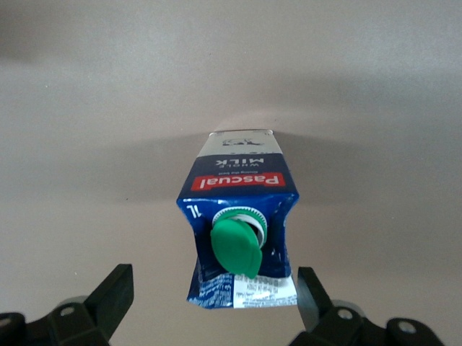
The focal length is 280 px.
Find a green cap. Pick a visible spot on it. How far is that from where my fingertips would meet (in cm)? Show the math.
Where the fingertips would meet: at (215, 281), depth ≈ 16.4 cm
Green cap: at (238, 243), depth ≈ 14.4 cm
Ahead = object depth − fingertip depth = 14.4 − 16.4 = -2.0 cm
Right of the fingertips ≈ 1.3 cm
Down from the fingertips ≈ -2.8 cm
Total distance = √(ahead² + right² + down²) = √((-2.0)² + 1.3² + (-2.8)²) = 3.7 cm
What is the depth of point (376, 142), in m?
0.34
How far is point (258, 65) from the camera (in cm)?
30.9
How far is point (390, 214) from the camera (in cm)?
36.9
